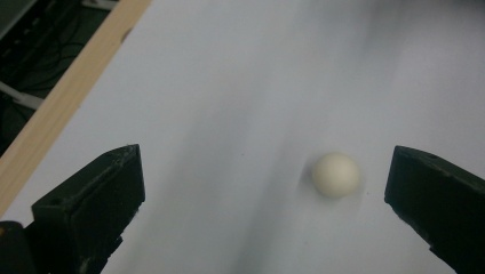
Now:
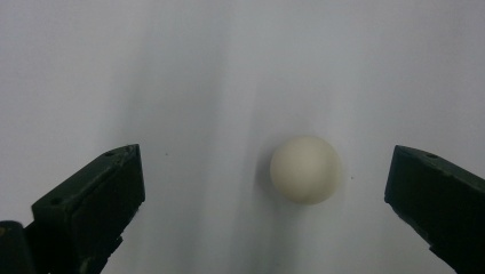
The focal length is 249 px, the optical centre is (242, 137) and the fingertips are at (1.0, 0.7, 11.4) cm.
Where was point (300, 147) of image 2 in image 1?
[333, 158]
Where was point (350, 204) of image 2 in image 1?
[364, 212]
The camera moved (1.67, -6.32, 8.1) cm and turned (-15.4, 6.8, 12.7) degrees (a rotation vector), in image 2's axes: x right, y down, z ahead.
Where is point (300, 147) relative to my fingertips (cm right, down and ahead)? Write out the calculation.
In image 1: (333, 158)
Lens distortion: small
With the camera's turn undone = (333, 158) rotated by (15.4, -6.8, -12.7) degrees = (297, 74)
Parallax in y = 74 − 147 = -73 px
Pixels from centre = 74 − 137 = -63 px
Depth = (focal length × move down − pixels from centre × move ahead) ÷ parallax = (249 × (-6.32) − (-63) × 8.1) ÷ (-73) = (-1573.68 − (-510.3)) ÷ (-73) = -1063.38 ÷ (-73) = 14.6 cm
Right of the camera = (x − centre x) × depth ÷ focal length = (300 − 242) × 14.6 ÷ 249 = 3.4 cm
Down from the camera = (y − centre y) × depth ÷ focal length = (147 − 137) × 14.6 ÷ 249 = 0.6 cm
Offset = (right, down, depth) − fingertips = (3.4, 0.6, 14.6) − (1.0, 0.7, 11.4) = (2.4, -0.1, 3.2) cm
Between the fingers? no
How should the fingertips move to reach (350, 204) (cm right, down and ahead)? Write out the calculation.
In image 1: (364, 212)
Lens distortion: small
With the camera's turn undone = (364, 212) rotated by (15.4, -6.8, -12.7) degrees = (332, 118)
Parallax in y = 118 − 204 = -86 px
Pixels from centre = 118 − 137 = -19 px
Depth = (focal length × move down − pixels from centre × move ahead) ÷ parallax = (249 × (-6.32) − (-19) × 8.1) ÷ (-86) = (-1573.68 − (-153.9)) ÷ (-86) = -1419.78 ÷ (-86) = 16.5 cm
Right of the camera = (x − centre x) × depth ÷ focal length = (350 − 242) × 16.5 ÷ 249 = 7.2 cm
Down from the camera = (y − centre y) × depth ÷ focal length = (204 − 137) × 16.5 ÷ 249 = 4.4 cm
Offset = (right, down, depth) − fingertips = (7.2, 4.4, 16.5) − (1.0, 0.7, 11.4) = (6.2, 3.7, 5.1) cm
Between the fingers? no
